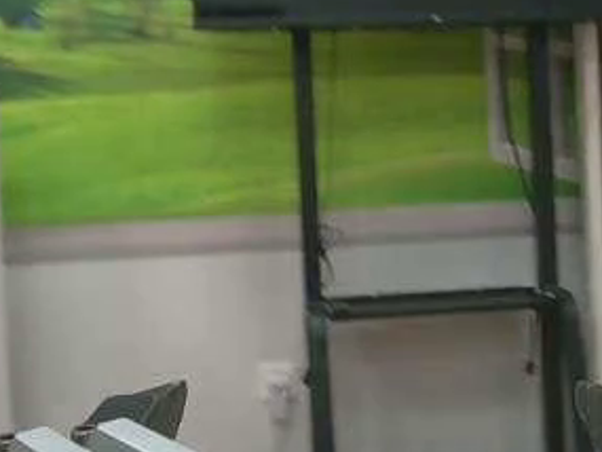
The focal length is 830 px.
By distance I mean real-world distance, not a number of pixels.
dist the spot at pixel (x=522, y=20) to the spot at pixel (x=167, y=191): 2.8 feet
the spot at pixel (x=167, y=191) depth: 6.2 feet
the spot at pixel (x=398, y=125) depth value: 6.2 feet
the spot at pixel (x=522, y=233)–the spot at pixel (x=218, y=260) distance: 2.3 feet
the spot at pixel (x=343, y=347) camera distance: 6.3 feet
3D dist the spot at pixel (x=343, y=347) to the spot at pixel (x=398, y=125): 1.7 feet
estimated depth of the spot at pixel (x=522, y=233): 6.3 feet
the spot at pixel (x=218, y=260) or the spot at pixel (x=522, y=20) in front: the spot at pixel (x=522, y=20)
